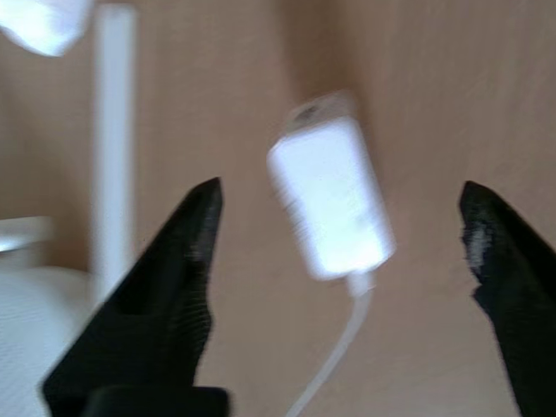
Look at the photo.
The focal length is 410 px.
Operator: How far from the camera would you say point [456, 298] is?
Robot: 20.3 cm
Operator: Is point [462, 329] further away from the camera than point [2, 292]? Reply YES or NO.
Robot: NO
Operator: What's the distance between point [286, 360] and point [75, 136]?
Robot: 17.8 cm
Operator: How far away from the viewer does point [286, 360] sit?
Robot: 23.4 cm
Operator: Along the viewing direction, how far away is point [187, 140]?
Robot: 22.9 cm
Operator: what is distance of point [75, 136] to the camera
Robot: 24.8 cm
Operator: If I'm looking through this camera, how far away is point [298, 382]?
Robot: 23.5 cm
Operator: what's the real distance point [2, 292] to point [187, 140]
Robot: 13.5 cm
